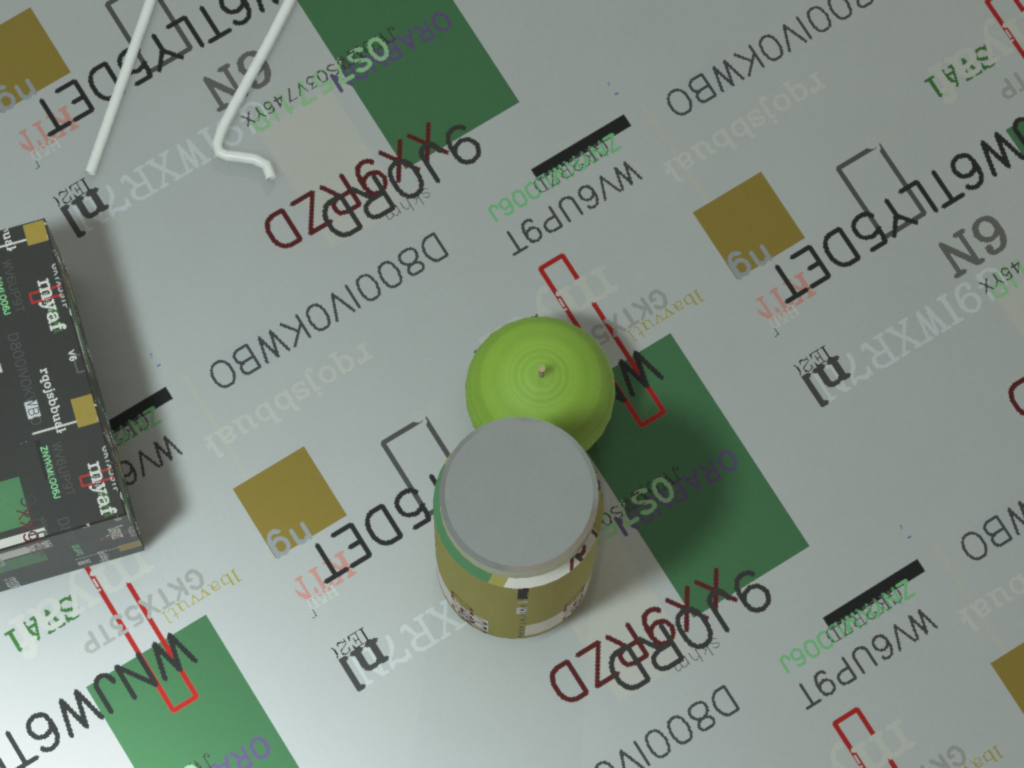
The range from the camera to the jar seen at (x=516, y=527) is 1.23 m.
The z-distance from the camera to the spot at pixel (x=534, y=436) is 1.24 m.
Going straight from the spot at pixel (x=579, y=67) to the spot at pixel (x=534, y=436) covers 0.24 m.
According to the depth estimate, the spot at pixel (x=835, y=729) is 1.35 m from the camera.
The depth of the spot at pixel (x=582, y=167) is 1.41 m.
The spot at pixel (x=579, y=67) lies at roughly 1.42 m from the camera.
